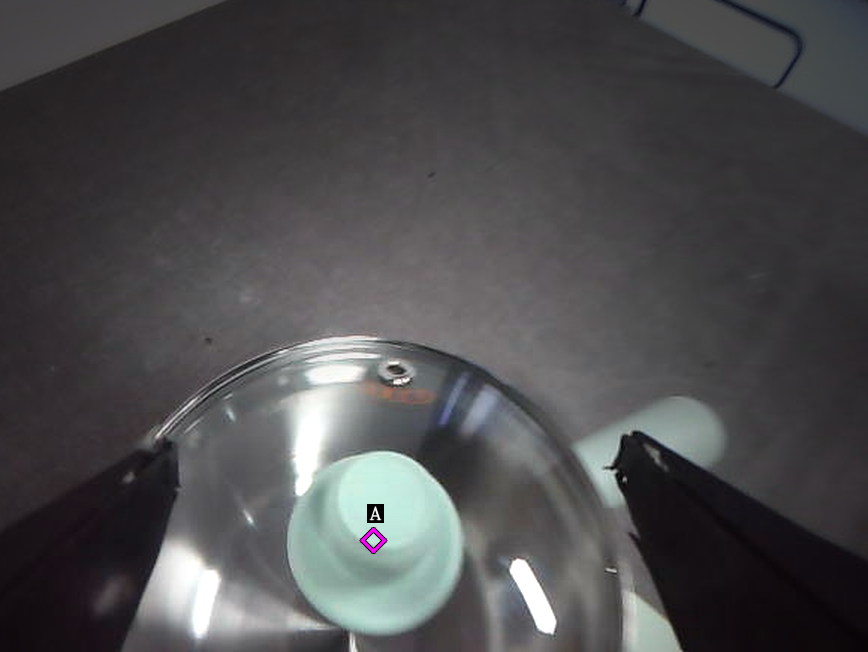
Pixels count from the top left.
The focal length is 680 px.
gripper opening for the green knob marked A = 49 millimeters
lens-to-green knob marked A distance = 172 millimeters
